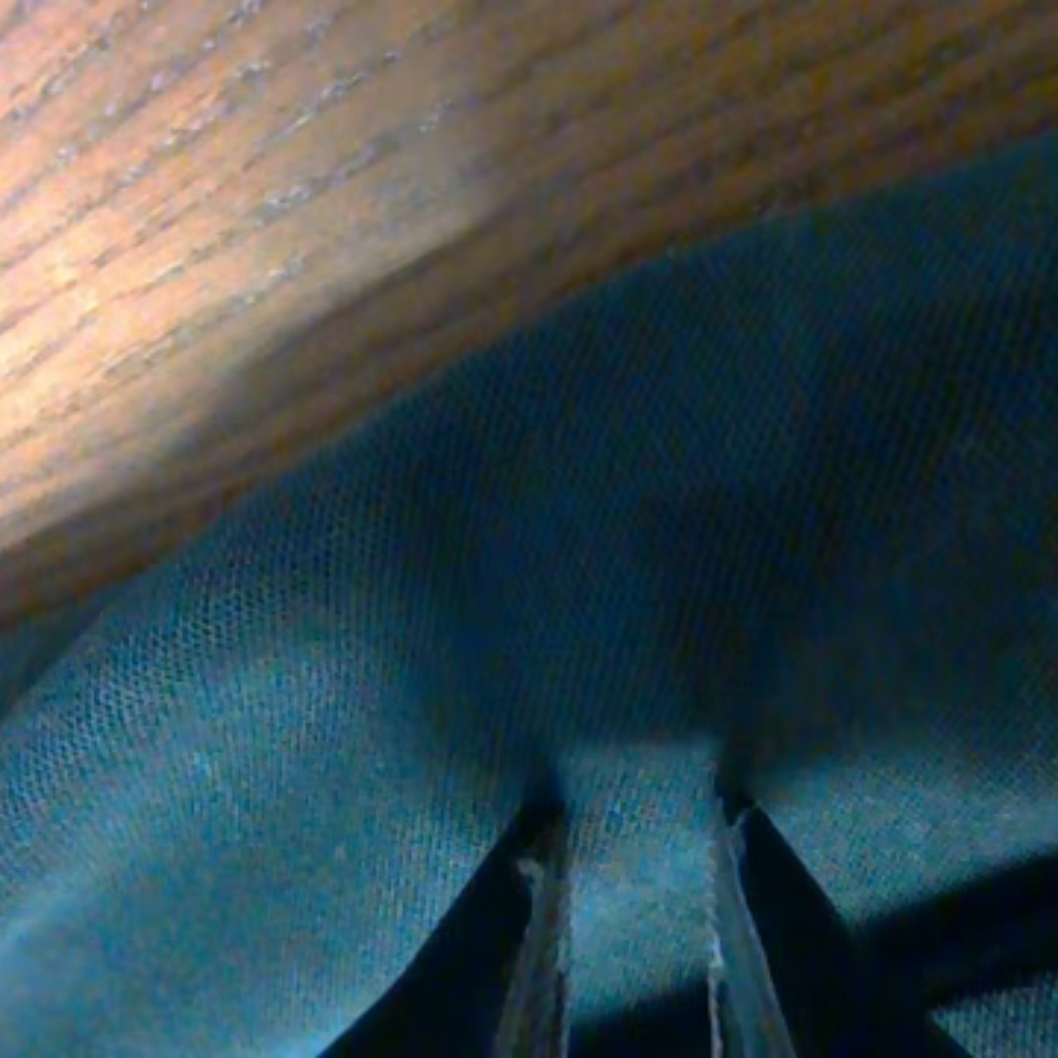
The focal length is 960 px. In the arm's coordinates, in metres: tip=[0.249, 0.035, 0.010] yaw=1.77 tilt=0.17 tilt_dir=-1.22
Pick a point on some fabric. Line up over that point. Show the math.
Fabric: at (1009, 509)
Going straight down, the gripper lands at: (647, 799)
Offset right in the image ~ 0.034 m
Offset up in the image ~ 0.035 m
Image right, in the arm's axes = (cos(yaw), sin(yaw)) = (cos(1.77), sin(1.77)) = (-0.198, 0.980)
Image up, in the arm's axes = (-sin(yaw), cos(yaw)) = (-0.980, -0.198)
Move = offset right * image right + offset up * image up = 0.034 * (-0.198, 0.980) + 0.035 * (-0.980, -0.198) = (-0.041, 0.026) m
New position = tip + move = (0.249, 0.035) + (-0.041, 0.026) = (0.208, 0.061) m
Length of the move = sqrt((-0.041)**2 + 0.026**2) = 0.049 m
Lined up already (within 0.02 m)? 0.049 >= 0.02, so no
